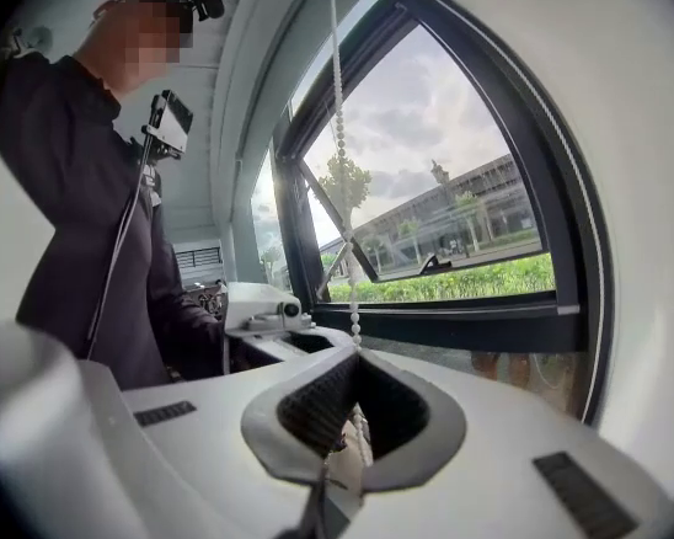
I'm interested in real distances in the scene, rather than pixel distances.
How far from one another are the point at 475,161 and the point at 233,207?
3007 millimetres

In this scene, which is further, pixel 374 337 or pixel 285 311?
pixel 374 337

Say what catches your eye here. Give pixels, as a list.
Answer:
- chain [338,133]

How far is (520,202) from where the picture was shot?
0.36 meters

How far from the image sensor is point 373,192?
0.71 meters

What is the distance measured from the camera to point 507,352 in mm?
223

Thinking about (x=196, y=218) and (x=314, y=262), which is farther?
(x=196, y=218)

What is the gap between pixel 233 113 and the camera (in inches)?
46.29

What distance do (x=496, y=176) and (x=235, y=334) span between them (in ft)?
2.24

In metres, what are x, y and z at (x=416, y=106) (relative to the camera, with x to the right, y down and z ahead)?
(0.229, -0.498, 0.418)

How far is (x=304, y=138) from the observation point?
733 mm

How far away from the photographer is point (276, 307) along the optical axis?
20.9cm

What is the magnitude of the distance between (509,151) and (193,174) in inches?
122.96

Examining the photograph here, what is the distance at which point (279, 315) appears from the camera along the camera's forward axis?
0.654 ft

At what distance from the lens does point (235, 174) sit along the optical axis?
1.88 metres

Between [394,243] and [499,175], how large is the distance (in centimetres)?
47.8

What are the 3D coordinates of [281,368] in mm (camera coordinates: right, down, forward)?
(-27, 47, 83)

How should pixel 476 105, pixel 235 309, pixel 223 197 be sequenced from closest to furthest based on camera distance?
pixel 235 309, pixel 476 105, pixel 223 197
